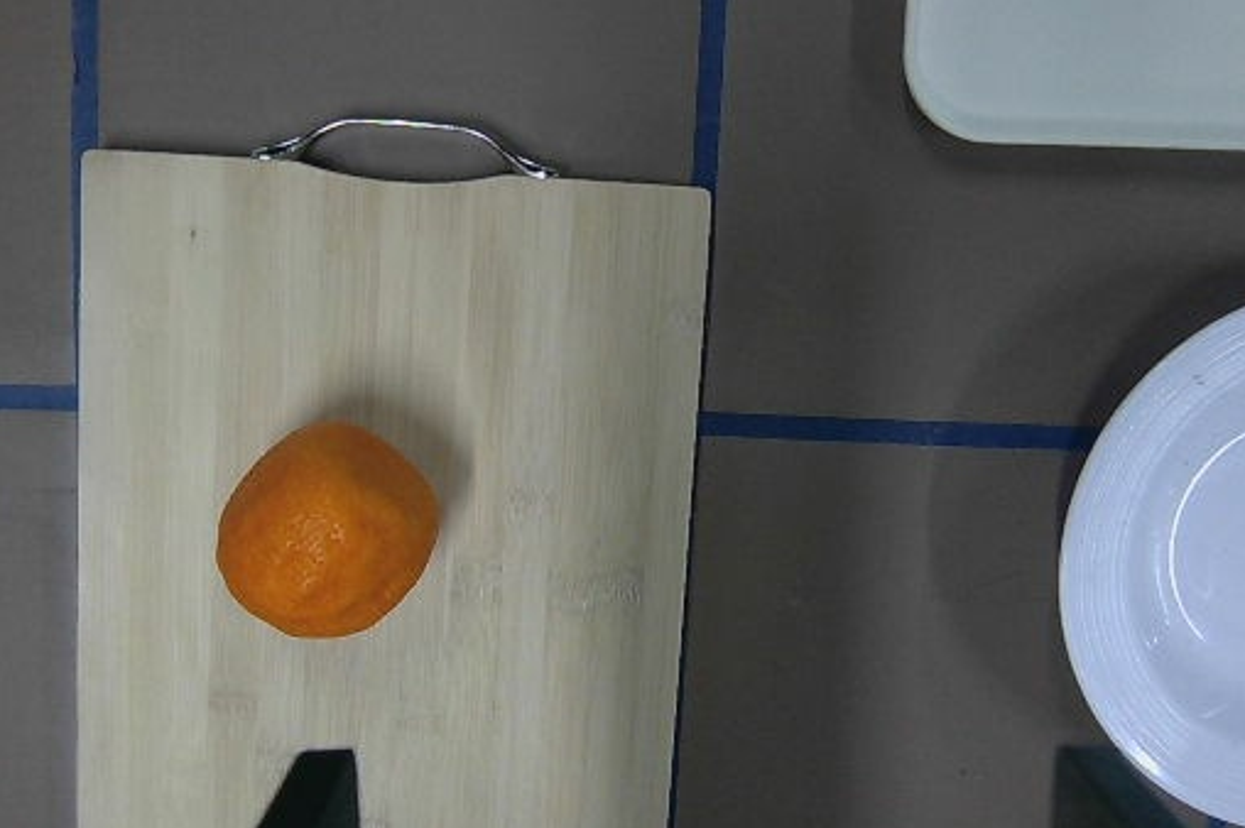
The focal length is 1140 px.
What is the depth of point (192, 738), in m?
0.469
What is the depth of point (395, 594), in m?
0.409
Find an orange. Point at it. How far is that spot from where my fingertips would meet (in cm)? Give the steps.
Where the fingertips would meet: pixel (695, 779), depth ≈ 16.0 cm
Orange: pixel (327, 527), depth ≈ 38.8 cm
Forward = object depth - fingertip depth = 38.8 - 16.0 = 22.8 cm
Right of the fingertips ≈ -10.8 cm
Down from the fingertips ≈ -0.4 cm
Distance = √(forward² + right² + down²) = √(22.8² + (-10.8)² + (-0.4)²) = 25.2 cm
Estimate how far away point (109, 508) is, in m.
0.457
